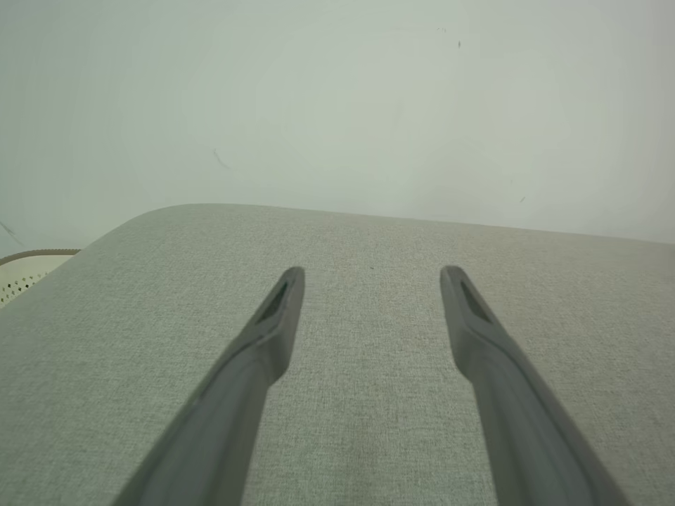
<question>What's the range from the camera to point (x=10, y=461) (cm)?</question>
<answer>It's about 17.9 centimetres away.</answer>
<question>Report the depth difference of point (x=188, y=38) with respect to point (x=171, y=317). I need it in cm.</question>
<answer>Roughly 25.6 centimetres.</answer>
<question>Along the viewing direction, how far away is point (x=307, y=121) (cm)?</question>
<answer>Estimated at 56.4 centimetres.</answer>
<question>Is the distance from the camera to point (x=611, y=198) greater than the distance to point (x=581, y=46)?</question>
<answer>Yes</answer>
